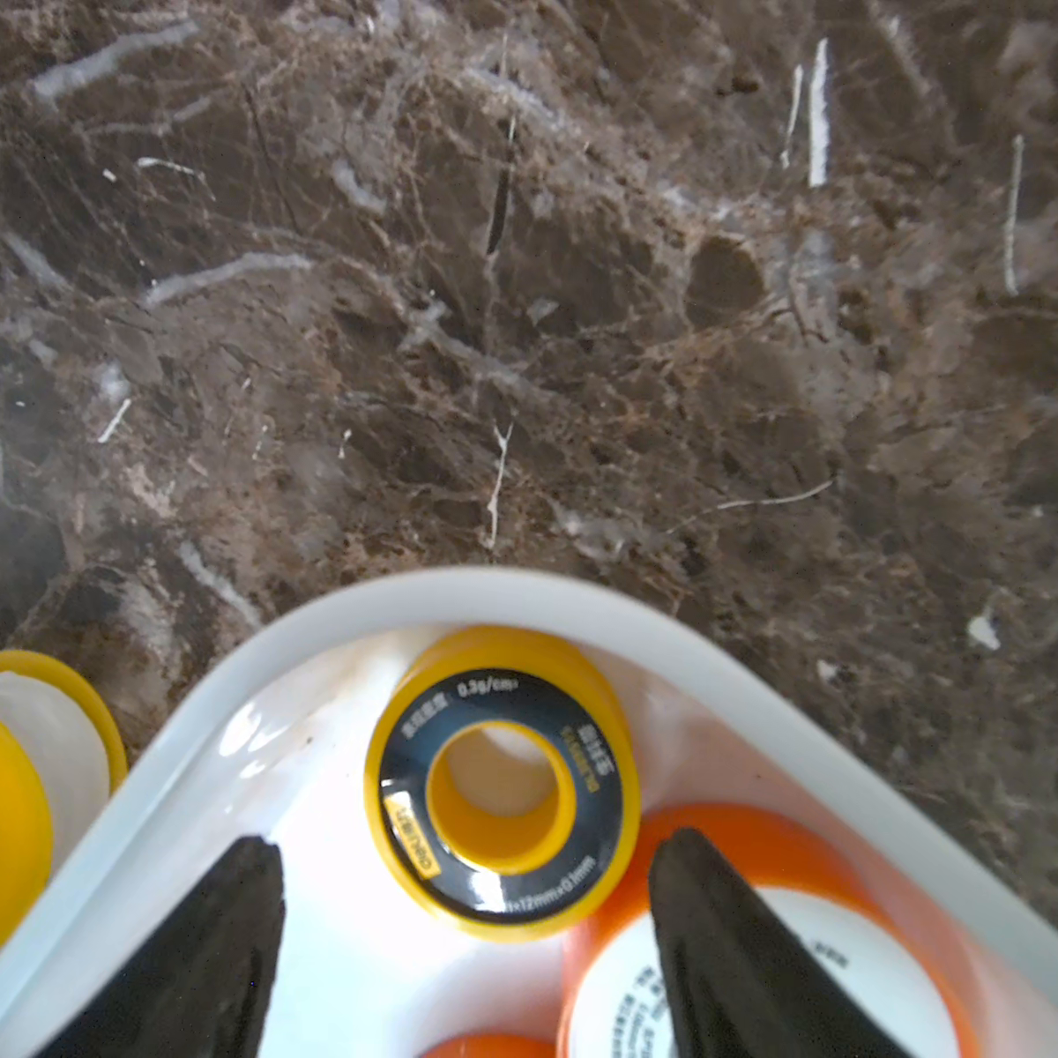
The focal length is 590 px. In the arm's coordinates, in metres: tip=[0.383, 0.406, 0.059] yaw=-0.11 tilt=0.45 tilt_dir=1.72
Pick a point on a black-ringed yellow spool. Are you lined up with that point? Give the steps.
Black-ringed yellow spool: pixel (512, 872)
Spot straight below the gripper: (489, 762)
Offset right in the picture: about 0.007 m
Offset up in the picture: about -0.013 m
Picture right, in the arm's axes = (cos(yaw), sin(yaw)) = (cos(-0.11), sin(-0.11)) = (0.994, -0.110)
Picture up, in the arm's axes = (-sin(yaw), cos(yaw)) = (0.110, 0.994)
Move = offset right * picture right + offset up * picture up = 0.007 * (0.994, -0.110) + (-0.013) * (0.110, 0.994) = (0.006, -0.014) m
Goal = tip + move = (0.383, 0.406) + (0.006, -0.014) = (0.389, 0.392) m
Distance to move = sqrt(0.006^2 + (-0.014)^2) = 0.015 m
Lined up (within 0.02 m)? 0.015 < 0.02, so yes
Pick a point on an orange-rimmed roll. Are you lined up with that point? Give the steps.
Orange-rimmed roll: pixel (807, 883)
Spot straight below the gripper: (489, 762)
Offset right in the picture: about 0.057 m
Offset up in the picture: about -0.007 m
Picture right, in the arm's axes = (cos(yaw), sin(yaw)) = (cos(-0.11), sin(-0.11)) = (0.994, -0.110)
Picture up, in the arm's axes = (-sin(yaw), cos(yaw)) = (0.110, 0.994)
Move = offset right * picture right + offset up * picture up = 0.057 * (0.994, -0.110) + (-0.007) * (0.110, 0.994) = (0.056, -0.013) m
Goal = tip + move = (0.383, 0.406) + (0.056, -0.013) = (0.439, 0.393) m
Distance to move = sqrt(0.056^2 + (-0.013)^2) = 0.057 m
Lined up (within 0.02 m)? 0.057 >= 0.02, so no
